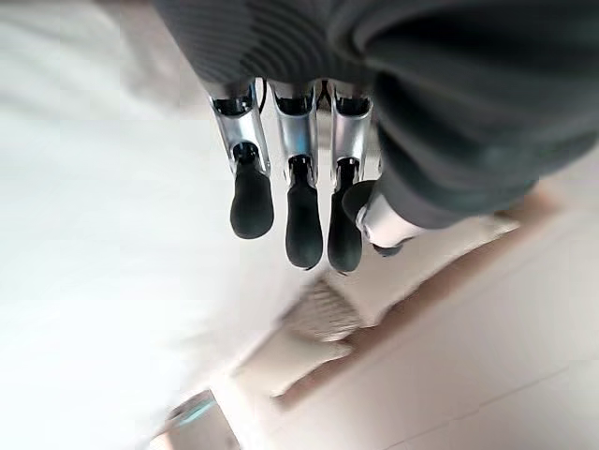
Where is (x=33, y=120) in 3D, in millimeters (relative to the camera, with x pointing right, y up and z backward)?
(-248, 111, -265)

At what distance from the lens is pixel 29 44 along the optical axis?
0.233 metres

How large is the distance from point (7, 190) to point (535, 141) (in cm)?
40.2

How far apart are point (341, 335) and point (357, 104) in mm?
1058

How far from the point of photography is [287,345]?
1.193 meters

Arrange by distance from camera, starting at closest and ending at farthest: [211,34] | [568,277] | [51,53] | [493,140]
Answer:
[493,140] → [211,34] → [51,53] → [568,277]

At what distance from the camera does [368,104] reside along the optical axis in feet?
0.460

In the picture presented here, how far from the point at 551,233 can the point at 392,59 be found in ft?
3.802

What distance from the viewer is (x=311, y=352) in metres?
1.168

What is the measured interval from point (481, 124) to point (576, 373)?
132.4 centimetres

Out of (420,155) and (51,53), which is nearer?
(420,155)

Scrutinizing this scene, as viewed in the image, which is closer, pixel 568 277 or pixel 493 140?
pixel 493 140

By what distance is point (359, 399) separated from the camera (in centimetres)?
132.2

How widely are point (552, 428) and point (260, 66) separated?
1464 millimetres

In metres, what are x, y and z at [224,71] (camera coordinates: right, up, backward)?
(-0.032, 0.067, -0.115)

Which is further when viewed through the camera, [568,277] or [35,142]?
[568,277]

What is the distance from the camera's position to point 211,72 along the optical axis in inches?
4.69

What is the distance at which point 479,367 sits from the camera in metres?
1.086

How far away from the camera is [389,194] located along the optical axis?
0.389 feet

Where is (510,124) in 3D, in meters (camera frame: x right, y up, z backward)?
(0.045, 0.026, -0.064)

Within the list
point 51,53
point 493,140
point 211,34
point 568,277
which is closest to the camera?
point 493,140

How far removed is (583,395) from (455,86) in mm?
1379

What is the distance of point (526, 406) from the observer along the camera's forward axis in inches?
41.17
